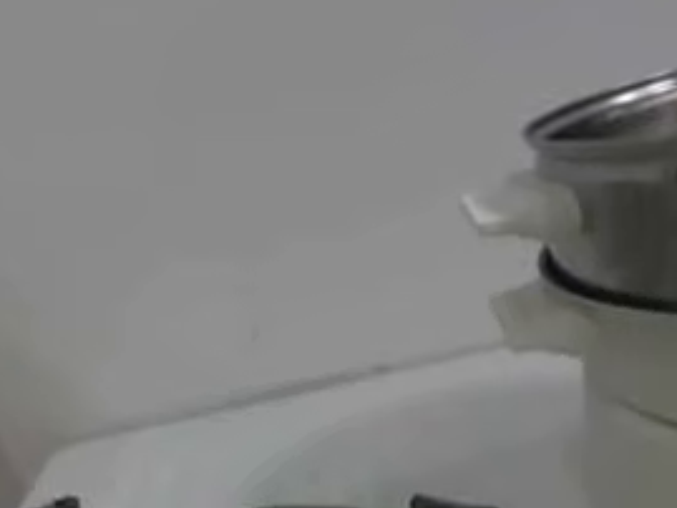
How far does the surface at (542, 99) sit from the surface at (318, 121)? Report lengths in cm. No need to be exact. roughly 19 cm
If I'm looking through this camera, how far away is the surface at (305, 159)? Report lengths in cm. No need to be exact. roughly 74 cm
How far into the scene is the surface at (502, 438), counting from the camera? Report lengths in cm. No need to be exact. roughly 61 cm
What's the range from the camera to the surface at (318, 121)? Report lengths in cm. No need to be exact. roughly 74 cm
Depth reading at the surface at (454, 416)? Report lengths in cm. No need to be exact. roughly 66 cm
